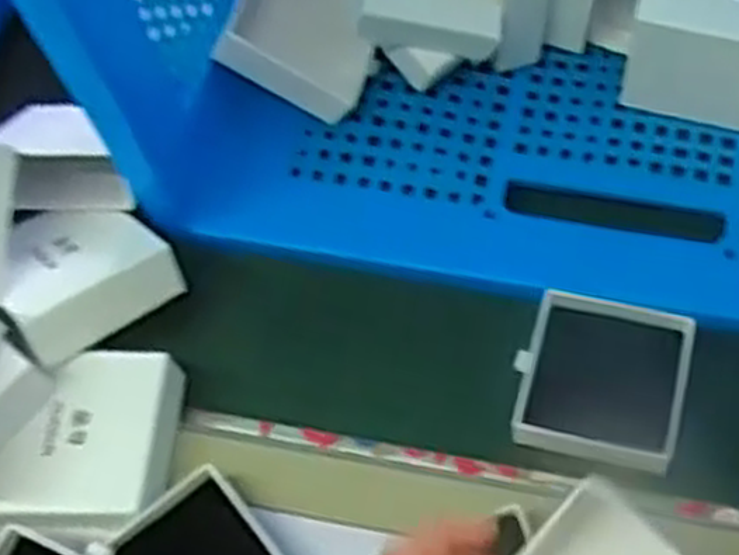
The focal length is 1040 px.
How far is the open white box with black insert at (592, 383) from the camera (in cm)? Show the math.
Opposite edges: (513, 362), (684, 399)
Real span ≈ 10.1 cm
Span in the image = sqrt((684 - 513)^2 + (399 - 362)^2) = 175 px
Distance = focal length * real span / span in the image = 1040 * 10.1 / 175 = 60.0 cm
